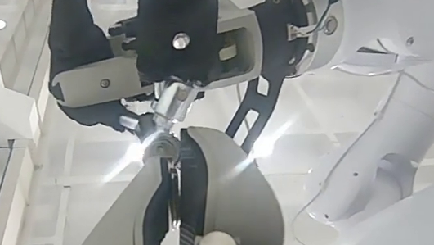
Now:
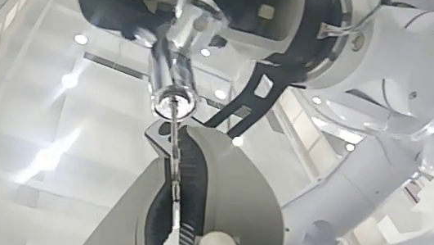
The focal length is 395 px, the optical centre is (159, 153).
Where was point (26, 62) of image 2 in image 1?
hidden
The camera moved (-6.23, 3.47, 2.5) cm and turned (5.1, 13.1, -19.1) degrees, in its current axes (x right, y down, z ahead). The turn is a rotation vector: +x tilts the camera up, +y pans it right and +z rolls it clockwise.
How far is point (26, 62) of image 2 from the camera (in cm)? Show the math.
In image 1: hidden, so can't triangulate
Estimated depth ≈ 519.6 cm
